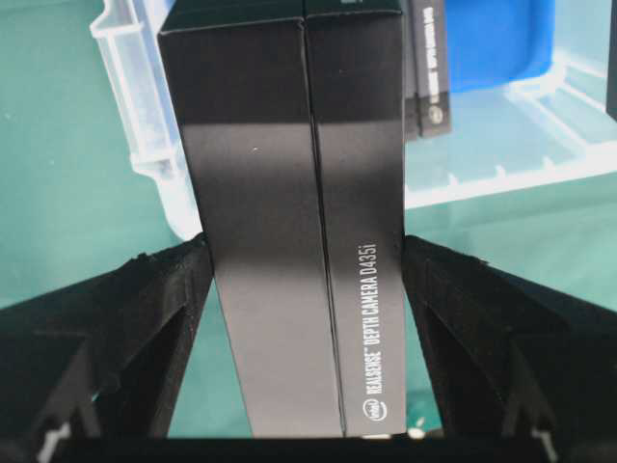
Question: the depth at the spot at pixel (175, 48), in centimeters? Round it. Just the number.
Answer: 13

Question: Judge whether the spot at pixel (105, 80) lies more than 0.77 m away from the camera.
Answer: No.

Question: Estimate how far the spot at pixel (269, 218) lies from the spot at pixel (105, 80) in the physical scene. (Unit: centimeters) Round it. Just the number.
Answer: 36

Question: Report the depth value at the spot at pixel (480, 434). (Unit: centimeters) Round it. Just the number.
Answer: 12

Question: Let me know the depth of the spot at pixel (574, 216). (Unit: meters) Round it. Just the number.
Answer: 0.60

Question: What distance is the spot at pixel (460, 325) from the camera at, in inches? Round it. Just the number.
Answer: 5

